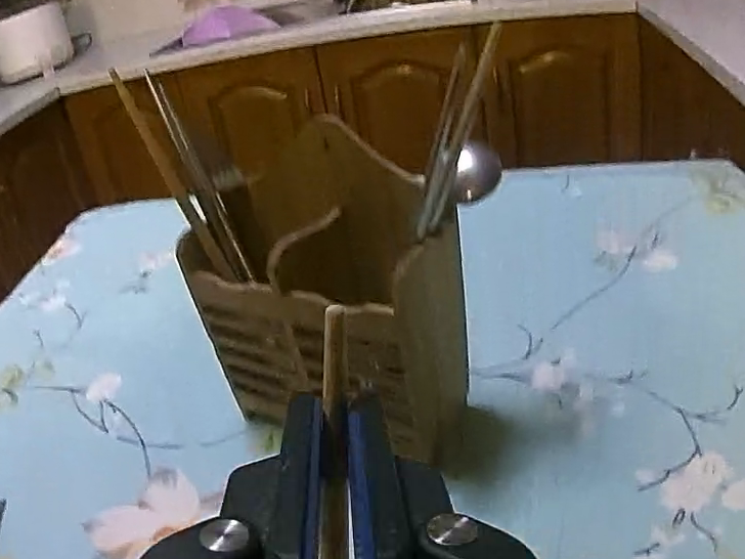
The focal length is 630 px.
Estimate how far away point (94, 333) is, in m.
0.543
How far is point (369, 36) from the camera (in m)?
1.306
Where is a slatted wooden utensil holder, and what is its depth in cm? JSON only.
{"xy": [326, 225], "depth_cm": 34.5}
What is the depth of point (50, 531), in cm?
34.7
